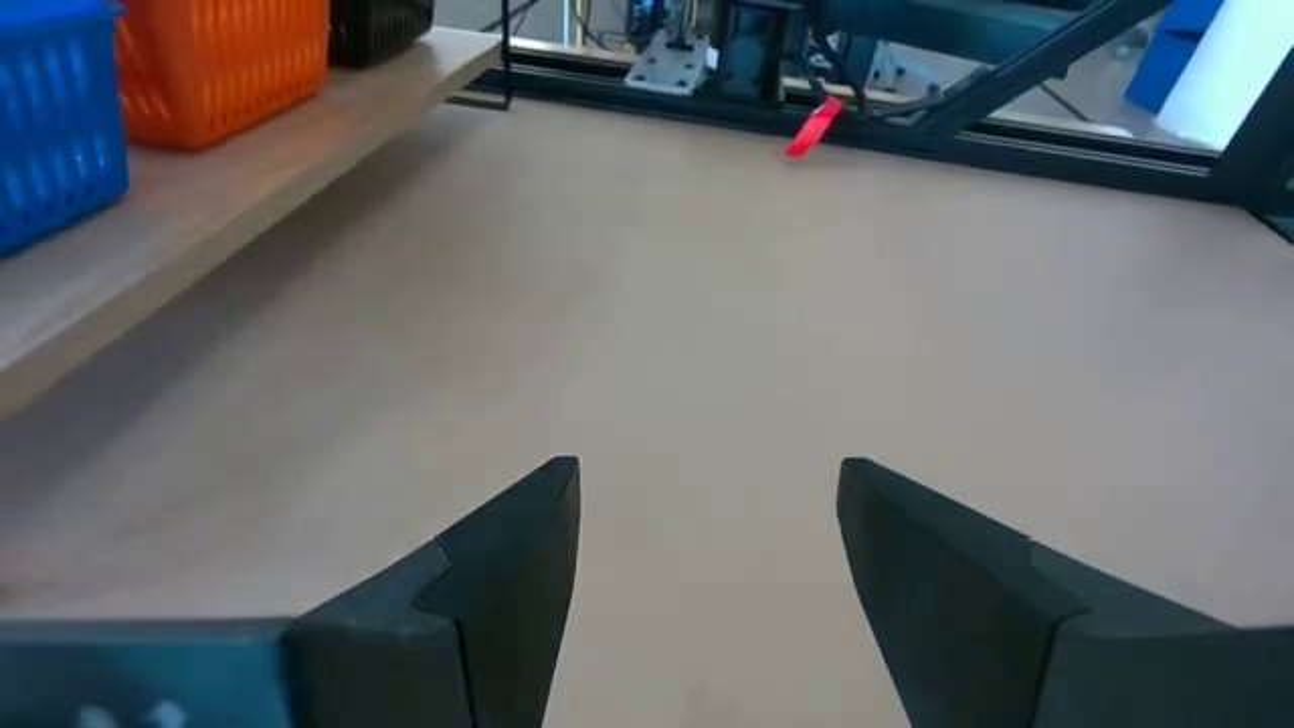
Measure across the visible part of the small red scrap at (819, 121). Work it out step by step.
Actual size ~ 5.8 cm
Edge pixels: (790, 161), (837, 98)
Apparent size = sqrt((837 - 790)**2 + (161 - 98)**2) = 79 px
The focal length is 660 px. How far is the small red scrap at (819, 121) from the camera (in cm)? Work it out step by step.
Depth = focal length * actual size / apparent size = 660 * 5.8 / 79 = 48.5 cm
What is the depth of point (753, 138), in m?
0.514
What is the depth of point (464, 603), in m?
0.060
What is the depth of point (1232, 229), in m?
0.475
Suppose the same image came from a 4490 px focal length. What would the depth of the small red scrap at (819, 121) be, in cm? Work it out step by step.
Depth = focal length * actual size / apparent size = 4490 * 5.8 / 79 = 329.6 cm
